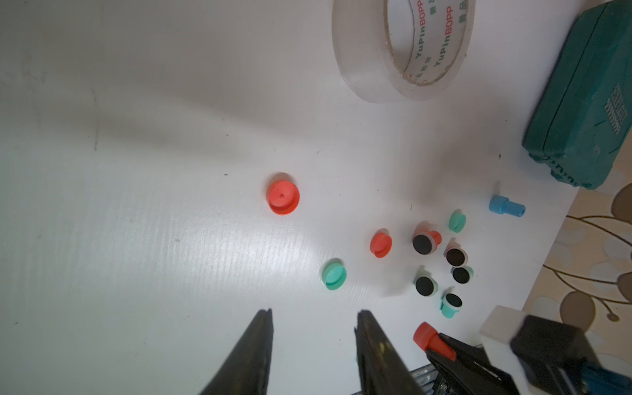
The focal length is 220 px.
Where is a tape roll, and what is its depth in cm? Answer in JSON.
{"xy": [400, 44], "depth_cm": 19.3}
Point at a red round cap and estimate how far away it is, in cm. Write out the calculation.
Location: (281, 195)
Endpoints: (277, 181), (290, 213)
Size in the image = sqrt((290 - 277)^2 + (213 - 181)^2) = 35 px
True size ≈ 2.7 cm
Distance = focal length * true size / size in the image = 220 * 2.7 / 35 = 17.0 cm
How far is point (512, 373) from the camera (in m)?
0.160
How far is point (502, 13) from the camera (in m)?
0.243
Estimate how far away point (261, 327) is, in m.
0.081
